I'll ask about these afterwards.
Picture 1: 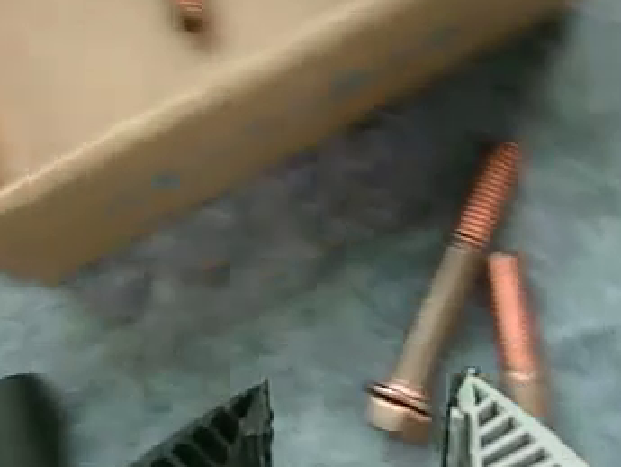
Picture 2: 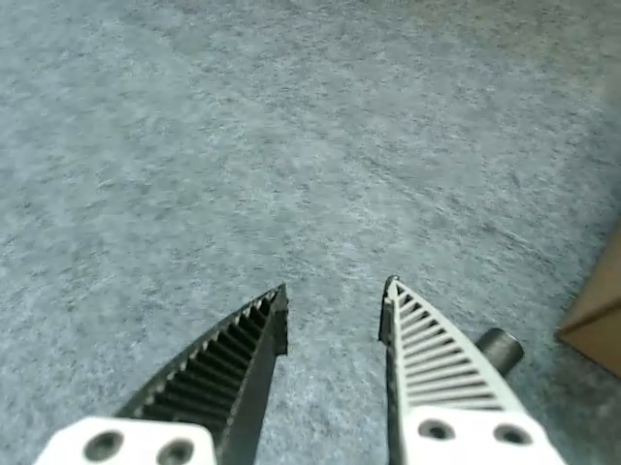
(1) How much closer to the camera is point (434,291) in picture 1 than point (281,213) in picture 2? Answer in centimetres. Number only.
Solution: 4.2
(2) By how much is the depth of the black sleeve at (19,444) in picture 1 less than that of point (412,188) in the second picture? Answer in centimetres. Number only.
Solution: 4.6
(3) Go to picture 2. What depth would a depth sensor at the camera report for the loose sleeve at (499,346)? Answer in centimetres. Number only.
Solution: 18.0
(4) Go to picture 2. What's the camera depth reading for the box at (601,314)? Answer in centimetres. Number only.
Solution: 16.6
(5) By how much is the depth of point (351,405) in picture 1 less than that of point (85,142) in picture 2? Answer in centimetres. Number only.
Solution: 6.0
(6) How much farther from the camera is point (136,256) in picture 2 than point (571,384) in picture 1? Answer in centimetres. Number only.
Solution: 3.3
